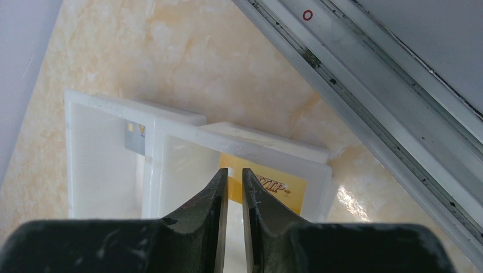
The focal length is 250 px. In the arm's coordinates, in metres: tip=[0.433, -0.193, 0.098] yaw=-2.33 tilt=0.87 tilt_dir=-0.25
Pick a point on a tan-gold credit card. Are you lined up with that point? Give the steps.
Tan-gold credit card: pixel (284, 185)
Where the gripper would land if it went straight down: (281, 151)
Error right in the image ~ 0.011 m
Error up in the image ~ -0.023 m
Image right, in the arm's axes = (cos(yaw), sin(yaw)) = (cos(-2.33), sin(-2.33)) = (-0.688, -0.725)
Image up, in the arm's axes = (-sin(yaw), cos(yaw)) = (0.725, -0.688)
Move = error right * image right + error up * image up = 0.011 * (-0.688, -0.725) + (-0.023) * (0.725, -0.688) = (-0.024, 0.008) m
Target = tip + move = (0.433, -0.193) + (-0.024, 0.008) = (0.409, -0.185) m
Distance to move = sqrt((-0.024)**2 + 0.008**2) = 0.025 m
Lined up (within 0.02 m)? 0.025 >= 0.02, so no
